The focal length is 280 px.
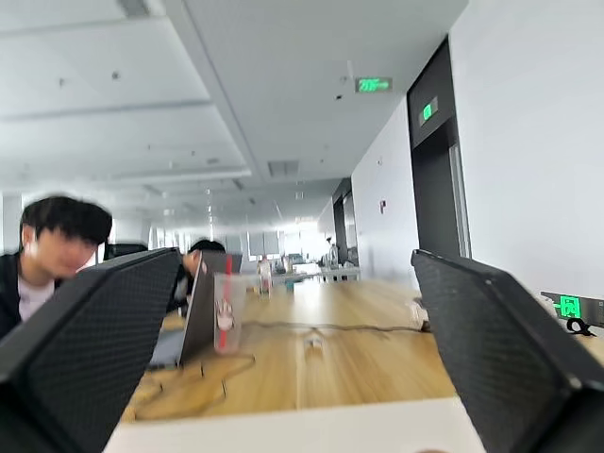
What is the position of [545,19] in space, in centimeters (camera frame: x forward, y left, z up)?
(115.1, -100.5, 92.1)

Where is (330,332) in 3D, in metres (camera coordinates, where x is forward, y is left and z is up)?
(0.738, -0.071, -0.235)

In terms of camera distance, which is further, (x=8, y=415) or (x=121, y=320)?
(x=121, y=320)

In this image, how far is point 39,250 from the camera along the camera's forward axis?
2.400ft

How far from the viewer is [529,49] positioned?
124.7 centimetres

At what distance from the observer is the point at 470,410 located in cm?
6.9

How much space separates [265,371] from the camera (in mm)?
542

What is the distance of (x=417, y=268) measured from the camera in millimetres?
93

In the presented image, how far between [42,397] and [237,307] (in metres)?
0.605

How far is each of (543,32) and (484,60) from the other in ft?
1.179

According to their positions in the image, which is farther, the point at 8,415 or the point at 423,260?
the point at 423,260

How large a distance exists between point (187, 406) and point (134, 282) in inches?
18.22

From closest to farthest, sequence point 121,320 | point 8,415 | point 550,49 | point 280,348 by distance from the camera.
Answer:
1. point 8,415
2. point 121,320
3. point 280,348
4. point 550,49

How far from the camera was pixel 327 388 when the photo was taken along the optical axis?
45.5 centimetres

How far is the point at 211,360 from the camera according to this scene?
0.609 m

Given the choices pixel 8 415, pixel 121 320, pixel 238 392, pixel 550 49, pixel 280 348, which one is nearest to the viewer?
pixel 8 415

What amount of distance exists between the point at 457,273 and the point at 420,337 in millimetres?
654

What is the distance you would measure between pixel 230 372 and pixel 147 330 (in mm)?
531

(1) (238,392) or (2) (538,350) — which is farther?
(1) (238,392)

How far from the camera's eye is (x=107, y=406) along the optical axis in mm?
61

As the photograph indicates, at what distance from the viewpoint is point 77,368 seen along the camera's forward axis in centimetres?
5.3

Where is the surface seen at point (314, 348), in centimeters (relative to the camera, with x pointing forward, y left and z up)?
(63.7, -2.6, -23.9)

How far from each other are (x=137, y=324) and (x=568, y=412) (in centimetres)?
8.7
